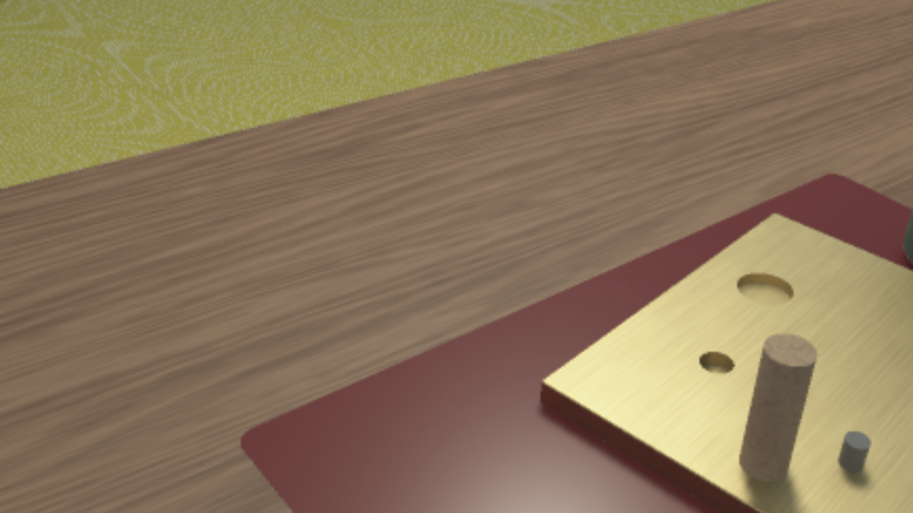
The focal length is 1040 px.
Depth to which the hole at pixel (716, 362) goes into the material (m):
0.007
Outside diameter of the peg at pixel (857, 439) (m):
0.010
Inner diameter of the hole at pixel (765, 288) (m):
0.028
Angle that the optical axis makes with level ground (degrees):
33
